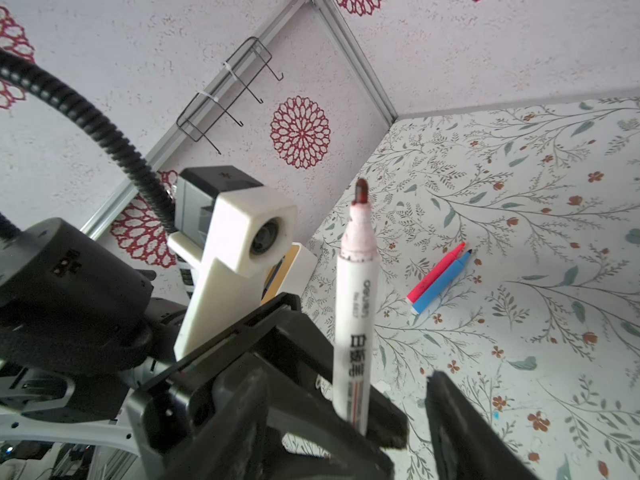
When the white-and-red pen at pixel x=355, y=287 is pulled away from the blue pen at pixel x=459, y=264, which side of the white-and-red pen at pixel x=355, y=287 goes last, right or left?
a. right
b. left
a. right
If both were identical tools, which would look larger to this wrist camera, the blue pen at pixel x=459, y=264 or the white-and-red pen at pixel x=355, y=287?
a. the blue pen
b. the white-and-red pen
b. the white-and-red pen
Loading items starting from the right side of the image, is the blue pen at pixel x=459, y=264 loaded after or before the white-and-red pen at pixel x=355, y=287?
a. after
b. before
b. before
